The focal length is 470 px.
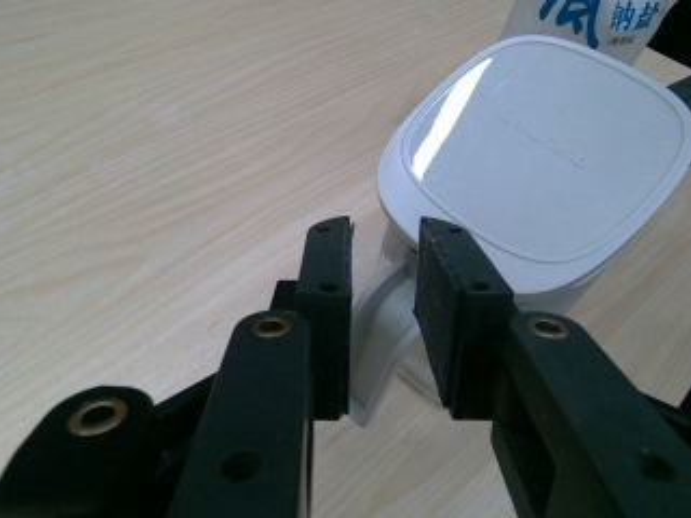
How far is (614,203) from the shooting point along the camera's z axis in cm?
11.8

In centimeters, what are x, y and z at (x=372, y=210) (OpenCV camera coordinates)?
(1.7, -3.0, 29.2)

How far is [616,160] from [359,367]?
10.2 centimetres

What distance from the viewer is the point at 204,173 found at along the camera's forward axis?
29.8 cm

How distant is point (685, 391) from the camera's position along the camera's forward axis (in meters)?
0.24

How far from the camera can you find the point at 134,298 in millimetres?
240

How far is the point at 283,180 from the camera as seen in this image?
0.30 m

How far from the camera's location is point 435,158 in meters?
0.14

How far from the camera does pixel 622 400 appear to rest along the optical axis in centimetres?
5.7

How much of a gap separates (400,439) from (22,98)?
33.5 cm

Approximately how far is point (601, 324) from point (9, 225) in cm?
33.2

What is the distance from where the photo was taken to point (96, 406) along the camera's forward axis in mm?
61

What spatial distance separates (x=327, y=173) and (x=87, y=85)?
0.19m

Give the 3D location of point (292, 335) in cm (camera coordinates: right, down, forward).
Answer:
(-0.8, 1.2, 7.2)

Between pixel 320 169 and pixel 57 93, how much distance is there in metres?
0.20

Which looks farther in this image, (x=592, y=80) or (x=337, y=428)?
(x=337, y=428)

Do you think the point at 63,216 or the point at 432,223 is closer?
the point at 432,223

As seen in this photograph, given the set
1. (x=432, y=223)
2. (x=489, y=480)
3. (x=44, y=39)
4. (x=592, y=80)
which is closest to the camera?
(x=432, y=223)

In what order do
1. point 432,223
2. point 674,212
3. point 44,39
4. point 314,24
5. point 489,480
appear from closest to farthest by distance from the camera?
point 432,223 < point 489,480 < point 674,212 < point 44,39 < point 314,24

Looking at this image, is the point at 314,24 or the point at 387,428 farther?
the point at 314,24

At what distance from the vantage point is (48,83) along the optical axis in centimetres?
33.9

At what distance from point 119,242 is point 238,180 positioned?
79mm

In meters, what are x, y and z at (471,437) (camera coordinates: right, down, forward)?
(0.058, 0.082, 0.213)
